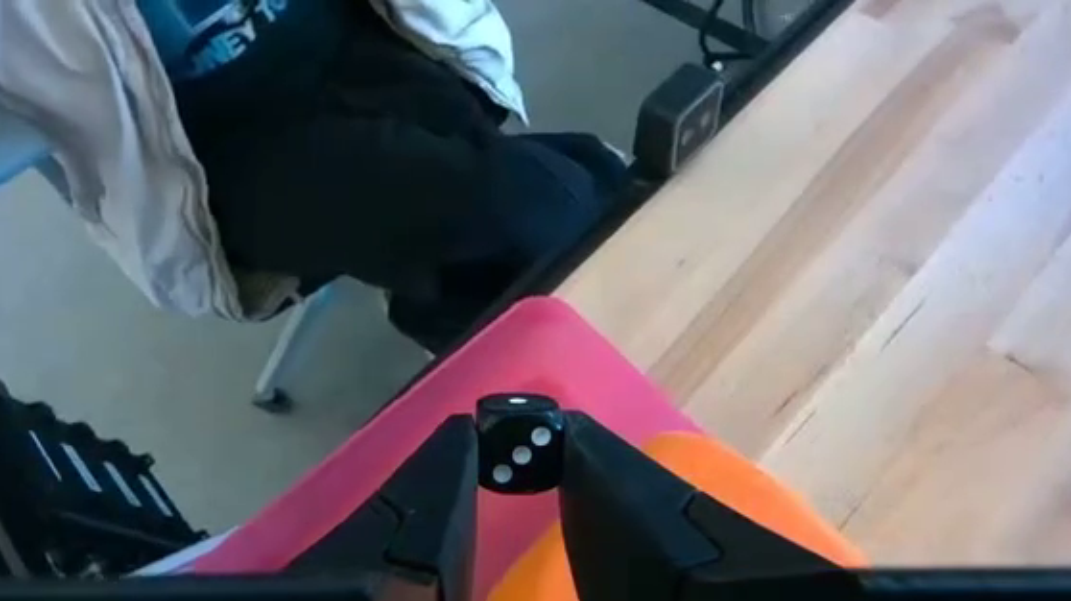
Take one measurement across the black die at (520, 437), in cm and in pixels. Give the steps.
True size ≈ 1.7 cm
Opposite edges: (520, 394), (520, 492)
Size in pixels = 492 − 394 = 98 px
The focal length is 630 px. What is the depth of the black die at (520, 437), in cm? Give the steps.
Depth = focal length × true size ÷ size in pixels = 630 × 1.7 ÷ 98 = 10.9 cm
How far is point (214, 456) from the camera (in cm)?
124.4
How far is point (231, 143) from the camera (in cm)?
72.1
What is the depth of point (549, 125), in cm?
154.3
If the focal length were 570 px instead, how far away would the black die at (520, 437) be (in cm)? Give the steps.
Depth = focal length × true size ÷ size in pixels = 570 × 1.7 ÷ 98 = 9.9 cm
